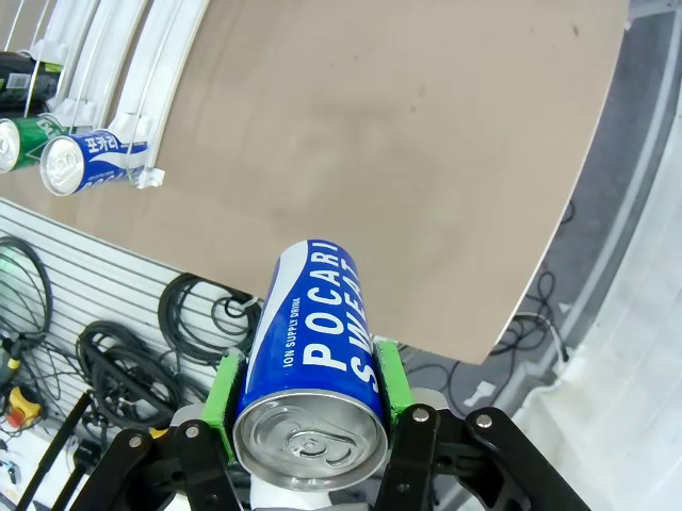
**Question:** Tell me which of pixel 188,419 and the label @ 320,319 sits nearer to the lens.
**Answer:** It looks like pixel 188,419 is nearer.

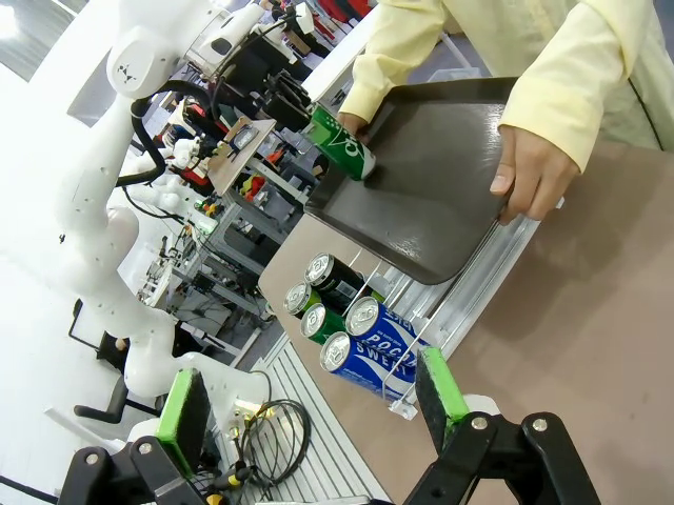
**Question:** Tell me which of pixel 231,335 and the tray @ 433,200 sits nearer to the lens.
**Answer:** It looks like the tray @ 433,200 is nearer.

